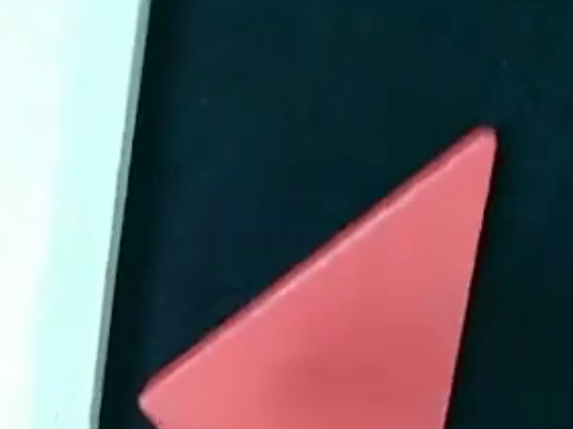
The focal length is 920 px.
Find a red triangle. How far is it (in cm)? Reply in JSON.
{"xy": [303, 409], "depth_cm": 14.8}
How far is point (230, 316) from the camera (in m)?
0.150
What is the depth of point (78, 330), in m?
0.148
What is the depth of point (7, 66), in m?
0.139
